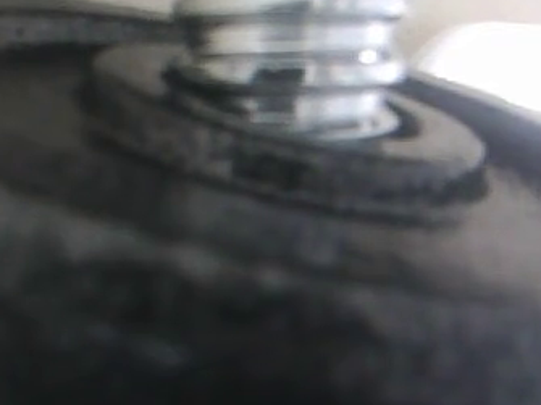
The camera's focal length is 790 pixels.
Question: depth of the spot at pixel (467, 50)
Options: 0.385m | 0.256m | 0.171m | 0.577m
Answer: 0.171m

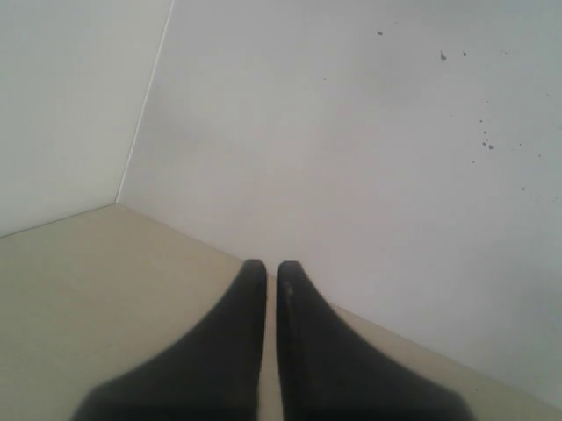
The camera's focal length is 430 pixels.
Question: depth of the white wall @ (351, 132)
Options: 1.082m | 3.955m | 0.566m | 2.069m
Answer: 0.566m

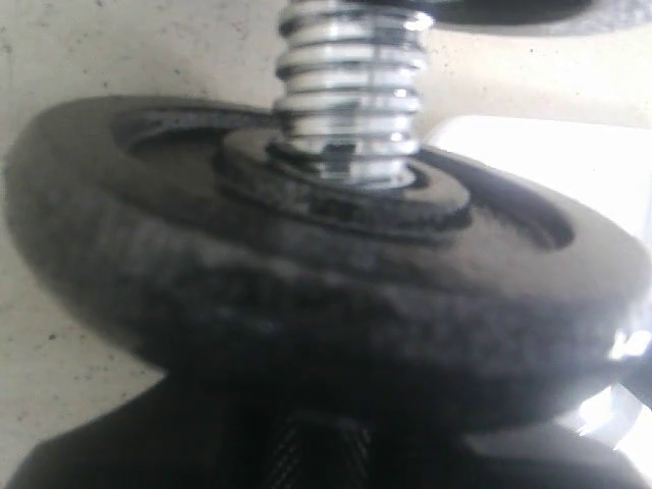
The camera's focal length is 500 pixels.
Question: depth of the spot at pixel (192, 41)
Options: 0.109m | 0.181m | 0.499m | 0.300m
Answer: 0.109m

